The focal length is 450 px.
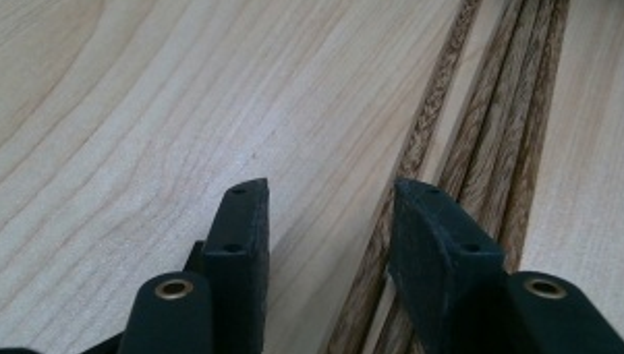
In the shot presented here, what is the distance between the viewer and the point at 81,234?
0.109 m

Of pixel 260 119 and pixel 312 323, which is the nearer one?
pixel 312 323

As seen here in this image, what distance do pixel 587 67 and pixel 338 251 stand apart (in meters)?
0.113

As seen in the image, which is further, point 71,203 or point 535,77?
point 535,77

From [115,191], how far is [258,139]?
42 mm

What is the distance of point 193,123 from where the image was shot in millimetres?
131

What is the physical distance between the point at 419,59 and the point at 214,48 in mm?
68

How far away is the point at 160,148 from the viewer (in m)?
0.125

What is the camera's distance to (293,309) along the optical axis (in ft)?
0.347

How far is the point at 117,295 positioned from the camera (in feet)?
0.337

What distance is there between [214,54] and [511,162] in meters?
0.096

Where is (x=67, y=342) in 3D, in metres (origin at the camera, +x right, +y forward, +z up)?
(-0.055, 0.096, -0.037)

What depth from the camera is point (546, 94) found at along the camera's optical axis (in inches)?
5.91

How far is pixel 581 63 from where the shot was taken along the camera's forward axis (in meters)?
0.161

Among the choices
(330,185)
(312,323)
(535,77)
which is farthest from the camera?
(535,77)

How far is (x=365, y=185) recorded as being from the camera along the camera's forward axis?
0.413 feet

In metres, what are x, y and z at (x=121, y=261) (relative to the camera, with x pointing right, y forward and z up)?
(-0.047, 0.107, -0.021)

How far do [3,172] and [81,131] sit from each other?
0.023m

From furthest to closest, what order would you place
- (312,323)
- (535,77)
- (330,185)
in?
(535,77) > (330,185) > (312,323)

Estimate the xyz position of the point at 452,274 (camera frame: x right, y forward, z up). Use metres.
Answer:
(0.022, 0.071, -0.015)

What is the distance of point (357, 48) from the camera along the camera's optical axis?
6.04 inches

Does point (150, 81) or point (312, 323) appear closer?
point (312, 323)

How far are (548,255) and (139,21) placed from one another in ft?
0.471
